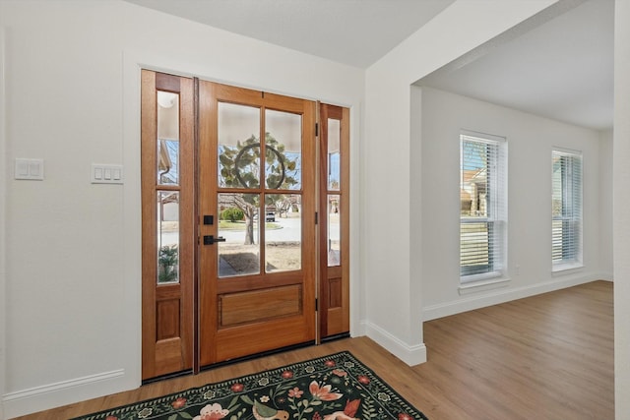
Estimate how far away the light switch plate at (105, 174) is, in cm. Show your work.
Endpoints: (90, 173), (123, 174)
Real size ≈ 20.8 cm
Apparent size = sqrt((123 - 90)^2 + (174 - 173)^2) = 33 px
Focal length ≈ 290 px
Depth = focal length * real size / apparent size = 290 * 20.8 / 33 = 182.8 cm
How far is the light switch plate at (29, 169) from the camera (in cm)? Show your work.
Endpoints: (14, 169), (43, 169)
Real size ≈ 17.2 cm
Apparent size = 43 - 14 = 29 px
Depth = focal length * real size / apparent size = 290 * 17.2 / 29 = 172.0 cm
